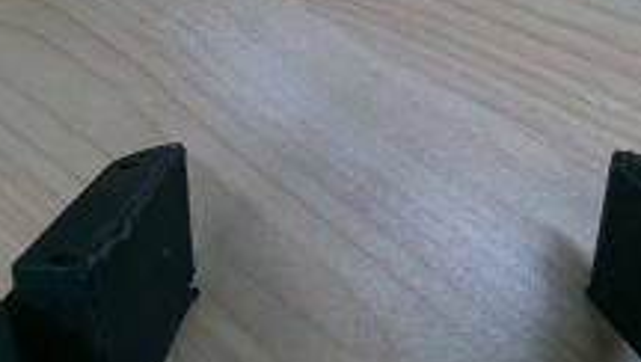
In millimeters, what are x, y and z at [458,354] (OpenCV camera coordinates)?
(21, 27, 99)

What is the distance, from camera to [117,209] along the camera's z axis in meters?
0.074

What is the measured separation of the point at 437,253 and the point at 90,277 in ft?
0.196

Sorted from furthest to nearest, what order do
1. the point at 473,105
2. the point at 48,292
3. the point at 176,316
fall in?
the point at 473,105, the point at 176,316, the point at 48,292

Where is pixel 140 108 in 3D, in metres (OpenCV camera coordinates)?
(-0.033, -0.014, 0.121)

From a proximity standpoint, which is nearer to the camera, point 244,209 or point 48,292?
point 48,292

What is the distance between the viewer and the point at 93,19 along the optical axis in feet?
0.431

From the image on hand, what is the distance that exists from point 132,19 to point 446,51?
64 mm

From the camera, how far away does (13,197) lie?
113 mm

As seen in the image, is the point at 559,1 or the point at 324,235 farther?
the point at 559,1

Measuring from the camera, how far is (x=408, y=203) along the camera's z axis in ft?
0.363

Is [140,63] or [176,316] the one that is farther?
[140,63]

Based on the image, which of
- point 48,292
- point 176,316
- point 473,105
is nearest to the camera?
point 48,292

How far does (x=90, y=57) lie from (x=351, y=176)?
0.187 ft

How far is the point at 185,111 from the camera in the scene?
120 mm

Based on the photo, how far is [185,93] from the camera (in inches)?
4.82

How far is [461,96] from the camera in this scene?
4.76 inches

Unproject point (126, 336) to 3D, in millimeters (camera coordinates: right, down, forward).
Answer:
(-21, 17, 71)

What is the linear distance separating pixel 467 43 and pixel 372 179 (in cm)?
3.6

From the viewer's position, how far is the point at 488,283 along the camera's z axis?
0.340ft

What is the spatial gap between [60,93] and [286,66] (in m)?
0.043

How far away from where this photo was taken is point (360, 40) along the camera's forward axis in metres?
0.128
